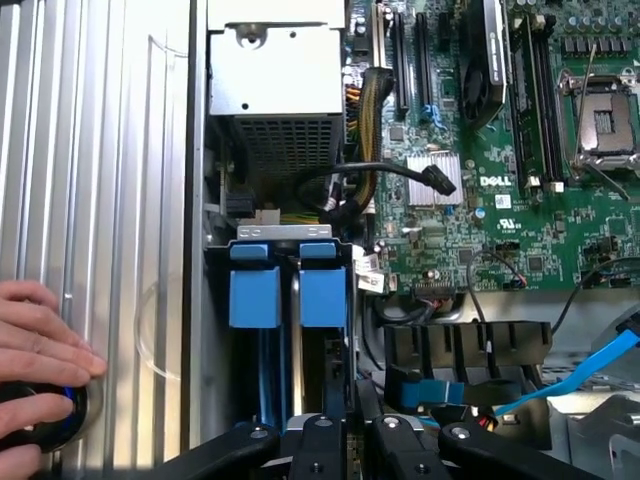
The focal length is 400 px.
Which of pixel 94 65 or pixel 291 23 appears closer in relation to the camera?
pixel 291 23

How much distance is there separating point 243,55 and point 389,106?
0.608ft

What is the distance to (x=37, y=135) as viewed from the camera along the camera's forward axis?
36.0cm

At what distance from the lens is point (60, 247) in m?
0.35

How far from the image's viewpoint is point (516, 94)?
0.34m

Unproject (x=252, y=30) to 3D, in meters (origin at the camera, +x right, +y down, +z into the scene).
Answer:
(-0.032, -0.104, 0.190)

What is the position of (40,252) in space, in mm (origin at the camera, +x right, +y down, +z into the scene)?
(-248, 7, 346)

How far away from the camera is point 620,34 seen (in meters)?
0.36

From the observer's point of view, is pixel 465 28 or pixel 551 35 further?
pixel 551 35

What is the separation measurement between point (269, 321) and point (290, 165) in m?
0.11

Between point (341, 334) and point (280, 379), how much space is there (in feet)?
0.15

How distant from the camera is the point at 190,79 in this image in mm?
182

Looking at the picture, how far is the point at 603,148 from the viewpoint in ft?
1.11

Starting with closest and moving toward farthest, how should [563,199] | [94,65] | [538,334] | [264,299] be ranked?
[264,299]
[538,334]
[563,199]
[94,65]

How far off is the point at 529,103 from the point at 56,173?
41.7cm

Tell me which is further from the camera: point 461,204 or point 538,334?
point 461,204

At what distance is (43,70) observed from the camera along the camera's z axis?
36.9cm

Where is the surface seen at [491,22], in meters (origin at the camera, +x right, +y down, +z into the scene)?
(0.123, -0.159, 0.279)

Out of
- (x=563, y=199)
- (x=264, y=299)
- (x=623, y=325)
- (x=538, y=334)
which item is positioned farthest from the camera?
(x=563, y=199)

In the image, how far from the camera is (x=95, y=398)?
32.0 centimetres

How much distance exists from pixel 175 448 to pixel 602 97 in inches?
18.87

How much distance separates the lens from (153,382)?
332 mm

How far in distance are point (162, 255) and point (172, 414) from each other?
0.445 ft
